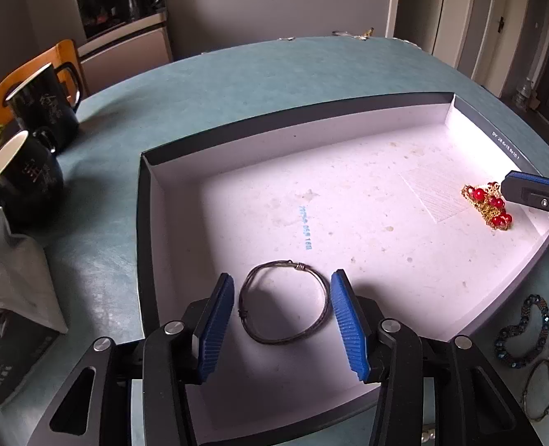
closer one (pixel [131, 198], pixel [374, 13]) = Pixel [131, 198].
sensor-to-pixel [408, 294] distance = 12.5 centimeters.
pixel [374, 13] ↔ pixel [408, 294] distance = 170.2 centimeters.
line length pixel [140, 167] to pixel [83, 323] = 11.2 centimeters.
range delta pixel [300, 135] minus pixel [140, 167] = 4.2 centimeters.
camera-to-pixel [83, 323] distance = 12.4 centimeters.
depth of pixel [158, 101] = 27.6 centimeters.
